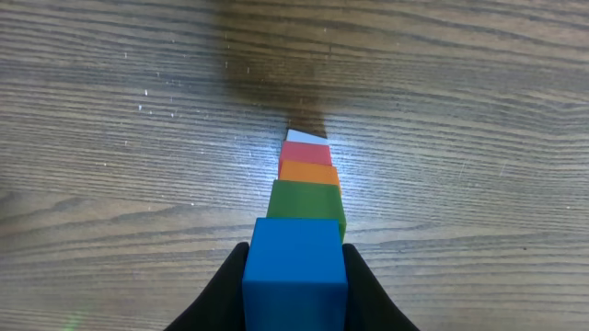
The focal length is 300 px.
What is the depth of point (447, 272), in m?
0.231
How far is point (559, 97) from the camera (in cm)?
17.6
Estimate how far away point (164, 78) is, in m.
0.180
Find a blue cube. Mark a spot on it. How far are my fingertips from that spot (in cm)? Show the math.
Where the fingertips would meet: pixel (294, 261), depth ≈ 9.9 cm
Blue cube: pixel (295, 279), depth ≈ 7.6 cm
Forward = object depth − fingertip depth = 7.6 − 9.9 = -2.3 cm
Right of the fingertips ≈ 0.0 cm
Down from the fingertips ≈ -0.2 cm
Straight-line distance = √(forward² + right² + down²) = √((-2.3)² + 0.0² + (-0.2)²) = 2.3 cm
